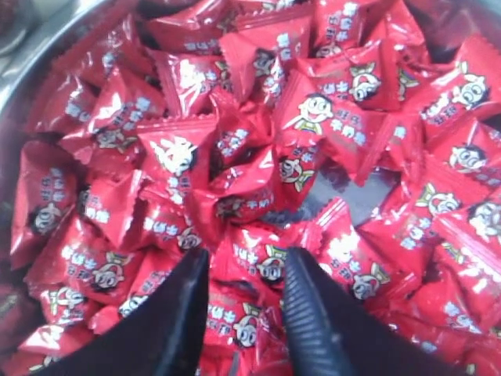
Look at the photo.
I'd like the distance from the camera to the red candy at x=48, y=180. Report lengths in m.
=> 0.147 metres
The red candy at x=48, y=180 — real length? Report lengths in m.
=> 0.041 metres
